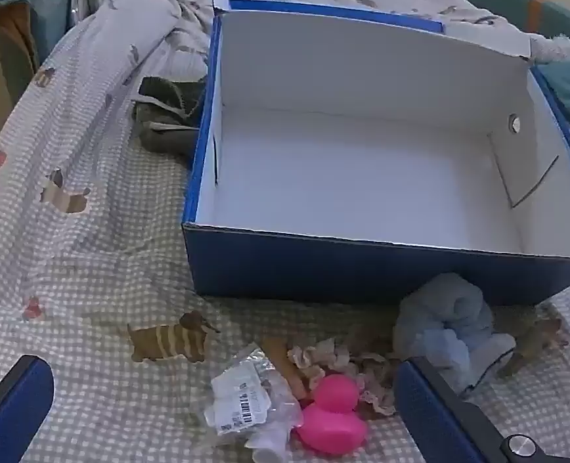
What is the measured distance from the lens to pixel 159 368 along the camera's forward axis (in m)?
0.258

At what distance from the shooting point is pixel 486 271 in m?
0.260

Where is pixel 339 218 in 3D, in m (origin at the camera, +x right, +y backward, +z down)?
(0.051, -0.372, -0.012)

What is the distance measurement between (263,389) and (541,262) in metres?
0.207

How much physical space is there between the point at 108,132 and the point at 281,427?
0.386 meters

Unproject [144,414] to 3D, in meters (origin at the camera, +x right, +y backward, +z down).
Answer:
(-0.089, -0.236, 0.122)

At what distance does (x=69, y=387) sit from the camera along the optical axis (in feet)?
0.768

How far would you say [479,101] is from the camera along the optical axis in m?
0.409

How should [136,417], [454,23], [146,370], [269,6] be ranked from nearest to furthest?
[136,417]
[146,370]
[269,6]
[454,23]

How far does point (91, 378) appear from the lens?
0.244 m

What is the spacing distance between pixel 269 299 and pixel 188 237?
10.6 centimetres

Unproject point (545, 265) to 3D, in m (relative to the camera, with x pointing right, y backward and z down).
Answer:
(0.191, -0.250, 0.023)

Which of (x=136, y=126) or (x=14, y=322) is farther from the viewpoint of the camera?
(x=136, y=126)

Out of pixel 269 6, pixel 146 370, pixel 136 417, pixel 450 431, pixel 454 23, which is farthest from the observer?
pixel 454 23

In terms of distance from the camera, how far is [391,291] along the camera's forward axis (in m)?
0.295

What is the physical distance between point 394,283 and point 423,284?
0.022 meters

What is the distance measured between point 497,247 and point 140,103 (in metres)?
0.441

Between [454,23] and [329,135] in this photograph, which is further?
[454,23]

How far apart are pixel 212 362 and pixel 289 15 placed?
11.71 inches

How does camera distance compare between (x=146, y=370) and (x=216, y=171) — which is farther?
(x=216, y=171)

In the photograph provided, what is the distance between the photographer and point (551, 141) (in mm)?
330

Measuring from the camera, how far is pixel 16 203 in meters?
0.327

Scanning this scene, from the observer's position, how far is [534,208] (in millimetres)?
362
